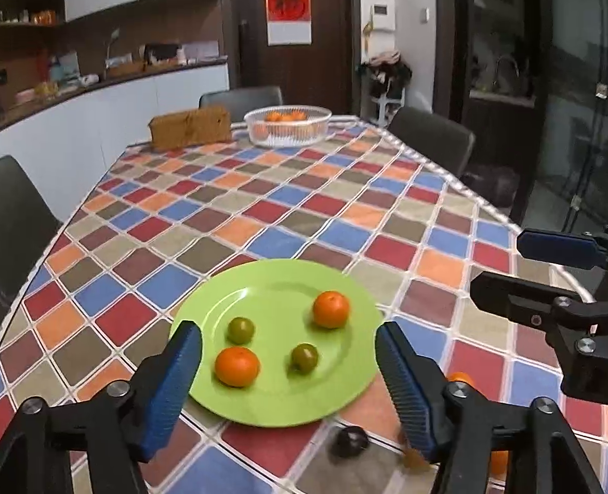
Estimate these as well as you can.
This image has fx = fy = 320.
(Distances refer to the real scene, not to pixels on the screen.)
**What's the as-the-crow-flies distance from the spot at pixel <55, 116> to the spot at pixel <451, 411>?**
173.6 cm.

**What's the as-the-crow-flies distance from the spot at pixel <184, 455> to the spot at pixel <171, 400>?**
18.9 cm.

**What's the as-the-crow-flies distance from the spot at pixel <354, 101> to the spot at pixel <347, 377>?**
233.5 cm.

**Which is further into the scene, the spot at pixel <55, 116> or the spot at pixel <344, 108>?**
The spot at pixel <344, 108>.

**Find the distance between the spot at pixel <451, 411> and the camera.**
7.4 cm.

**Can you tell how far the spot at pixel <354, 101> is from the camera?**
222.9 cm.

